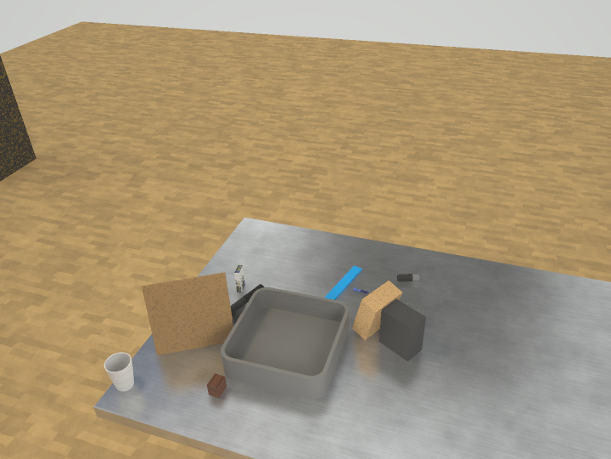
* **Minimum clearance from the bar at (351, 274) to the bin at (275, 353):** 3.4 cm
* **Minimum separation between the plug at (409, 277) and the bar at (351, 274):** 7.8 cm
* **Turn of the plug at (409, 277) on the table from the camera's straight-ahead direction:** 89 degrees
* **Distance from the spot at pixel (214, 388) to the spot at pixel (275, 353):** 13.8 cm
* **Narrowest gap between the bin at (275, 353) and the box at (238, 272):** 6.4 cm
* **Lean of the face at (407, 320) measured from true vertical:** 89 degrees
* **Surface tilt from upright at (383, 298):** 75 degrees
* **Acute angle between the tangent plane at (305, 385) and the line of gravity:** 0 degrees
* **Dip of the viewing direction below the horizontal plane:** 35 degrees
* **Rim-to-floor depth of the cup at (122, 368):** 5.2 cm
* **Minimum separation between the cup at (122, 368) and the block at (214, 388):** 13.4 cm
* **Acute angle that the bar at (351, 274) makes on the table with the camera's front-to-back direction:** 35 degrees
